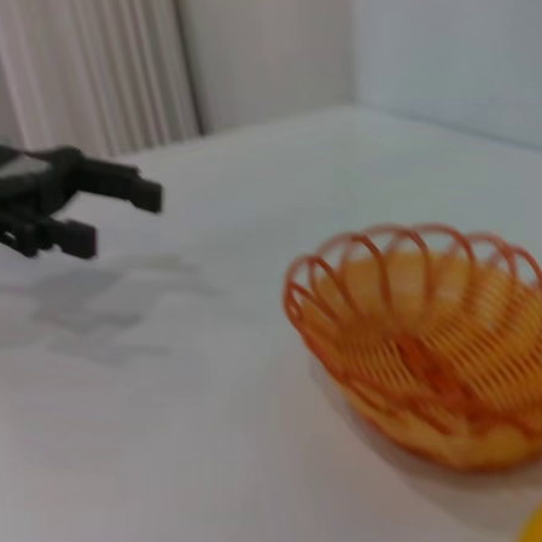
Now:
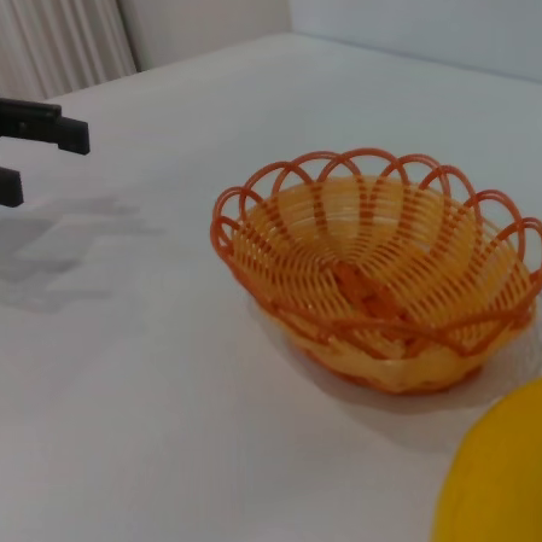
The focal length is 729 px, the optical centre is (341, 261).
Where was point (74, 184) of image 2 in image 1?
[141, 240]
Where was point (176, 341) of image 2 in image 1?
[238, 399]
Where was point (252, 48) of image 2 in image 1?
[314, 119]
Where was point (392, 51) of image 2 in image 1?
[451, 127]
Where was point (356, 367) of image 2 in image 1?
[420, 439]
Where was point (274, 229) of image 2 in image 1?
[341, 299]
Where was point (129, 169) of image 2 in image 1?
[194, 228]
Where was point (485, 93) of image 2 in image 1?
out of view
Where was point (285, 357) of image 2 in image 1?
[345, 424]
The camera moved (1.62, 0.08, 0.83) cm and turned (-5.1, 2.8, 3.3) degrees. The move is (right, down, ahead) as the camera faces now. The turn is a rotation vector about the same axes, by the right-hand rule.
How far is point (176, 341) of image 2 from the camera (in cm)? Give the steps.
Same point in image 1: (238, 399)
Lens distortion: small
Without the rotation = (238, 399) rotated by (5.1, -2.8, -3.3) degrees = (209, 340)
Parallax in x = 209 − 176 = 33 px
Pixels from centre = 209 − 341 = -132 px
Depth = (focal length × move right − pixels from centre × move ahead) ÷ parallax = (729 × 1.62 − (-132) × 0.83) ÷ 33 = (1180.98 − (-109.56)) ÷ 33 = 1290.54 ÷ 33 = 39.1 cm
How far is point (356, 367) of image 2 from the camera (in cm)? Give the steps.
Same point in image 1: (420, 439)
Lens distortion: small
Without the rotation = (420, 439) rotated by (5.1, -2.8, -3.3) degrees = (391, 367)
Parallax in x = 391 − 356 = 35 px
Pixels from centre = 391 − 341 = 50 px
Depth = (focal length × move right − pixels from centre × move ahead) ÷ parallax = (729 × 1.62 − 50 × 0.83) ÷ 35 = (1180.98 − 41.5) ÷ 35 = 1139.48 ÷ 35 = 32.6 cm
